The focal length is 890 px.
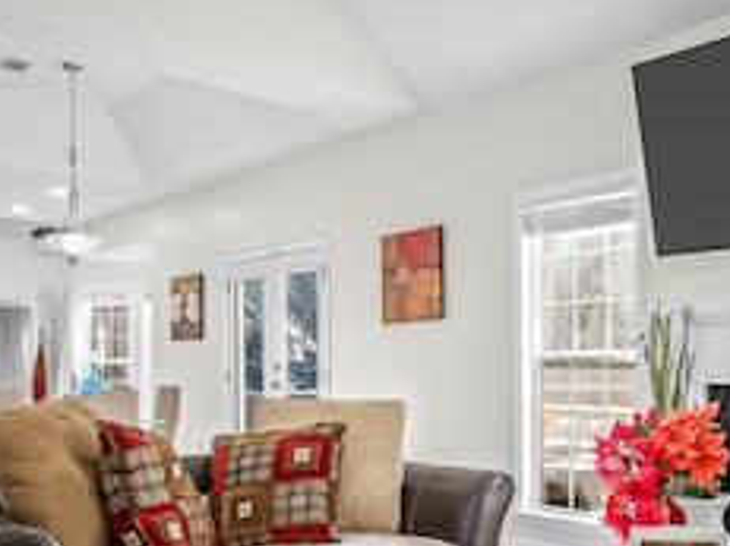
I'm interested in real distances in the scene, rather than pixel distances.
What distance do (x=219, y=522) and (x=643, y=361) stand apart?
2215 mm

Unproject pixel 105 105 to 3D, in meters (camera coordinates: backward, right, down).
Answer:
(-7.26, -1.89, -1.23)

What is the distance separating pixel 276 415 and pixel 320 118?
260 centimetres

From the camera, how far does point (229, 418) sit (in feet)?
24.1

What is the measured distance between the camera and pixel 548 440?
4.71 metres

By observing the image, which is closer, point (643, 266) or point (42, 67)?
point (643, 266)

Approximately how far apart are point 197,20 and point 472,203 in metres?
1.74

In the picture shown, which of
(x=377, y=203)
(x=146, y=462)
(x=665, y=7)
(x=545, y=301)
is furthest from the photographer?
(x=377, y=203)

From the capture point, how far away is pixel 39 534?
211cm

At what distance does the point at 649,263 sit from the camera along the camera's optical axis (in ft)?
13.7

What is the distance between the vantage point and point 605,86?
445 cm

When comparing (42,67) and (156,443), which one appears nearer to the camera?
(156,443)

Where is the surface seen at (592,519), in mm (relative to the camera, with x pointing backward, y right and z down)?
(-4355, 1179, 1269)

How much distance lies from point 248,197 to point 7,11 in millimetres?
3166

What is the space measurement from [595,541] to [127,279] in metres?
5.79

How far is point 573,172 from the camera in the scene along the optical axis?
4.57 metres

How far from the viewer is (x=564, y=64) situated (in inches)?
183

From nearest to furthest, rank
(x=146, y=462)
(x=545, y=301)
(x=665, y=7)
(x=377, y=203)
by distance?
1. (x=146, y=462)
2. (x=665, y=7)
3. (x=545, y=301)
4. (x=377, y=203)

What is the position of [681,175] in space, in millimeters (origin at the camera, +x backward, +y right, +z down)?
(-3780, 1391, -423)

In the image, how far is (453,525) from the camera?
2939 mm

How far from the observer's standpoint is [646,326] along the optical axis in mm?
4157

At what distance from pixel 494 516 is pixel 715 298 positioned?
159 centimetres

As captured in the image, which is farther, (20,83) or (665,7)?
(20,83)
